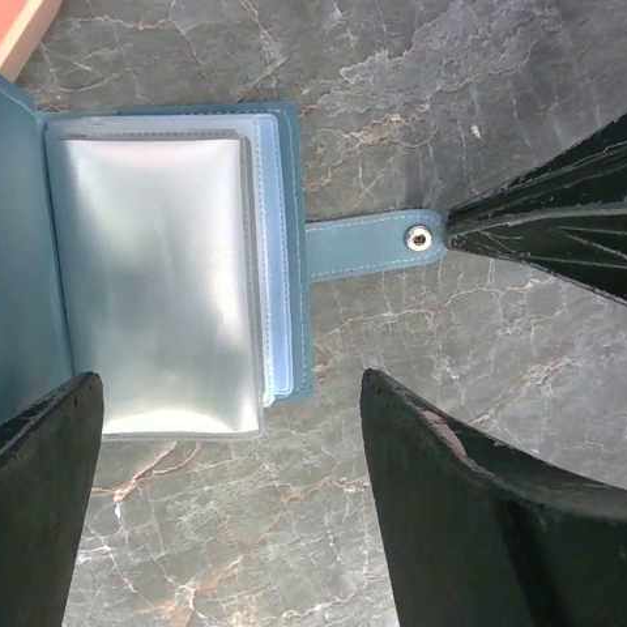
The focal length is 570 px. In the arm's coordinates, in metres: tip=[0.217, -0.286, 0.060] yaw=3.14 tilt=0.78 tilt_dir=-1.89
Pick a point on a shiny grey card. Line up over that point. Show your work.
Shiny grey card: at (148, 190)
Spot straight below the gripper: (205, 365)
Gap right in the image ~ -0.015 m
Gap up in the image ~ 0.052 m
Image right, in the arm's axes = (cos(yaw), sin(yaw)) = (cos(3.14), sin(3.14)) = (-1.000, 0.002)
Image up, in the arm's axes = (-sin(yaw), cos(yaw)) = (-0.002, -1.000)
Move = gap right * image right + gap up * image up = -0.015 * (-1.000, 0.002) + 0.052 * (-0.002, -1.000) = (0.015, -0.052) m
Goal = tip + move = (0.217, -0.286) + (0.015, -0.052) = (0.232, -0.338) m
Distance to move = sqrt(0.015**2 + (-0.052)**2) = 0.054 m
Lined up to begin with (within 0.02 m)? 0.054 >= 0.02, so no
